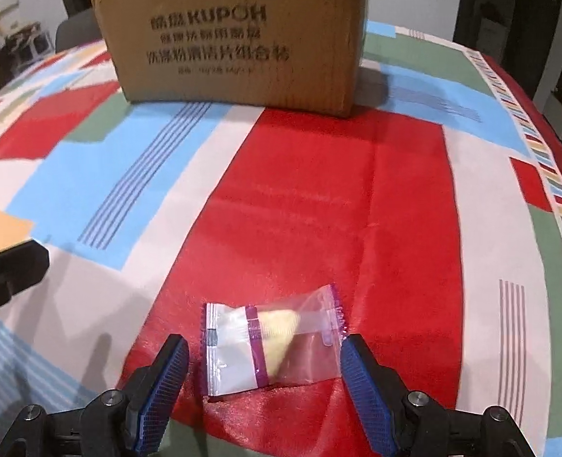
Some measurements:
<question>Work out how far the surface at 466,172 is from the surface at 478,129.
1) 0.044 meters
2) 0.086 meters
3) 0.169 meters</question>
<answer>2</answer>
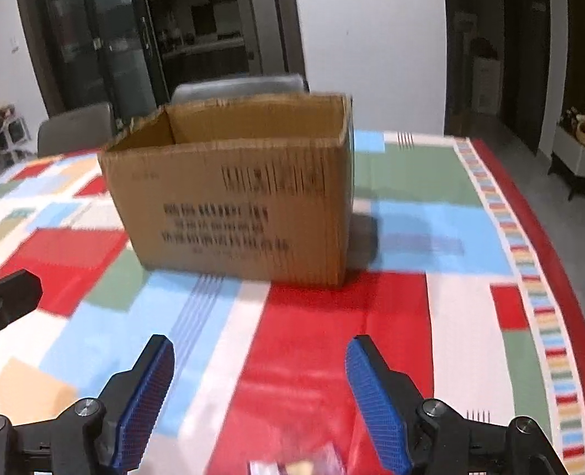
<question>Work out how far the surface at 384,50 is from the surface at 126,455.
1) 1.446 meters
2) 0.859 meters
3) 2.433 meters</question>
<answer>1</answer>
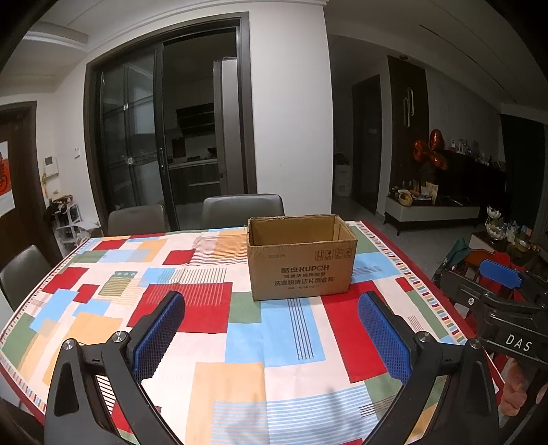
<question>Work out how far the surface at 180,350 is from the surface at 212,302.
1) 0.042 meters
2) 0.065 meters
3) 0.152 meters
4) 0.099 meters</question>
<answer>3</answer>
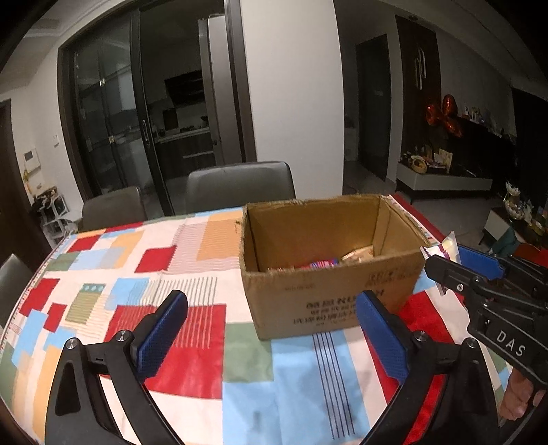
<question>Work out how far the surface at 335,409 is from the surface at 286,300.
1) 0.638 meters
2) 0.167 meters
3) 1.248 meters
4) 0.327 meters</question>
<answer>2</answer>
